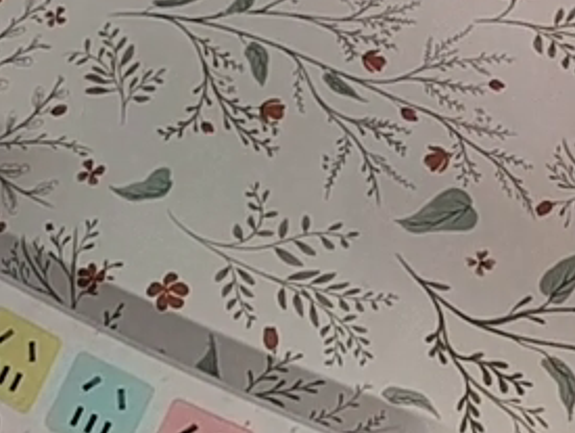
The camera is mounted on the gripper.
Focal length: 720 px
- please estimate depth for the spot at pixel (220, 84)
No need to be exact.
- Approx. 327mm.
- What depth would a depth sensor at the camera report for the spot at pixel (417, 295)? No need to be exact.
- Approx. 292mm.
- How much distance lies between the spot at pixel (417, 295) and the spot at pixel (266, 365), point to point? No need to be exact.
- Approx. 68mm.
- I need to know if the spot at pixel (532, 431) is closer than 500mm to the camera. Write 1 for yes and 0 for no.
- 1
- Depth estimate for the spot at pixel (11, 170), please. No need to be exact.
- Approx. 323mm.
